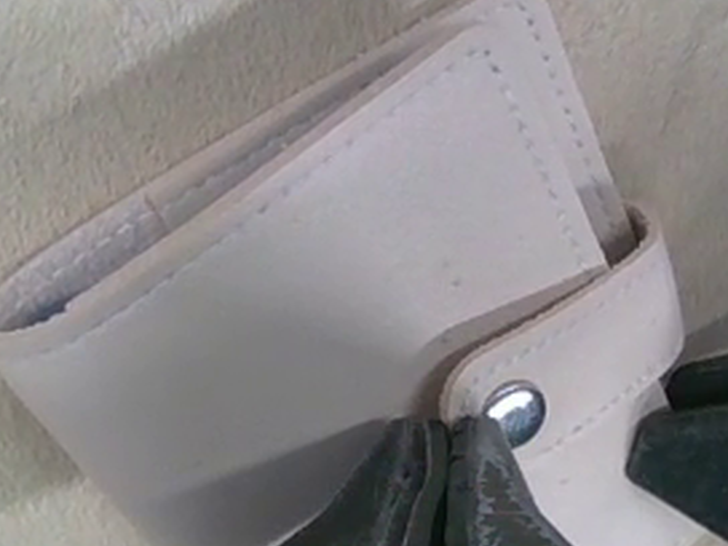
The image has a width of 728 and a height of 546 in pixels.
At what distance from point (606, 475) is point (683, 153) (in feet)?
0.17

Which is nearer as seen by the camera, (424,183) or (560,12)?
(424,183)

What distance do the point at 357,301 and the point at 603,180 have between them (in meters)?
0.04

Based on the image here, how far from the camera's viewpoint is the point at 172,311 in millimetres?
131

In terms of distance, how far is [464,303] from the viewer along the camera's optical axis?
0.15 meters

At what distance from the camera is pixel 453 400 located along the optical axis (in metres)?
0.15

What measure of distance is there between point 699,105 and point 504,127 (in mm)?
51

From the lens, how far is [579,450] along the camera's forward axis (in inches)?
6.45

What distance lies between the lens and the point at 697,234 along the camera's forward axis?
0.18 m

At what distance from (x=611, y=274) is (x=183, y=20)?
64 millimetres

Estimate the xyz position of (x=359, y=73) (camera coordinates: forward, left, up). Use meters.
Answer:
(0.137, 0.000, 0.024)

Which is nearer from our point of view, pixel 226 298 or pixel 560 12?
pixel 226 298

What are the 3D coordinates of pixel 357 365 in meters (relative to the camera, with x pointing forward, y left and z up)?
(0.144, 0.000, -0.011)

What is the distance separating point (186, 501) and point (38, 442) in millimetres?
23

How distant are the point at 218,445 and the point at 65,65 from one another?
48mm

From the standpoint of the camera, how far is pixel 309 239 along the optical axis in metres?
0.13

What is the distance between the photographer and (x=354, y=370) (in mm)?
144

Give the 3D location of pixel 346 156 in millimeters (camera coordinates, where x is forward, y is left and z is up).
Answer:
(131, 2, 13)

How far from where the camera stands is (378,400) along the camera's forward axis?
5.81 inches

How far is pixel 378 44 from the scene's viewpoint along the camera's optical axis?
150 millimetres
